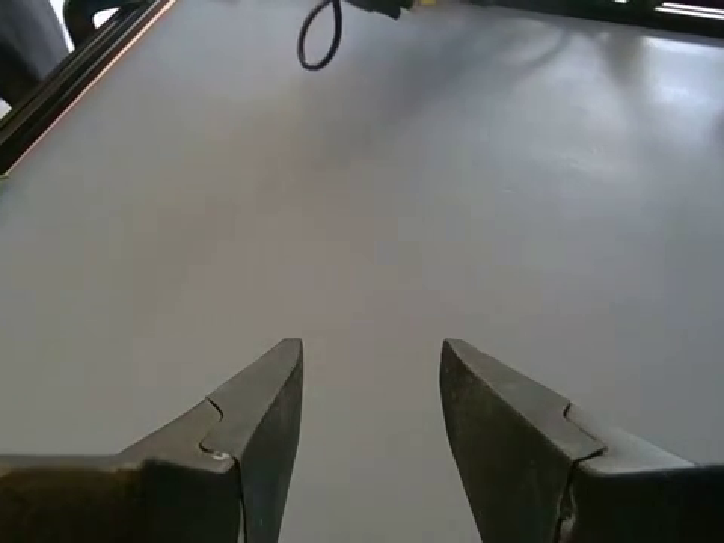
**Question:** Tell me the distance between pixel x=322, y=39 and pixel x=347, y=41. Give it in millimetres.
**Answer:** 26

**Question:** Please tell me whether pixel x=720, y=309 or pixel x=217, y=376 is farther from the camera.
**Answer:** pixel x=720, y=309

**Question:** How far does the camera sit from pixel x=450, y=382 (millimetres)?
**Answer:** 98

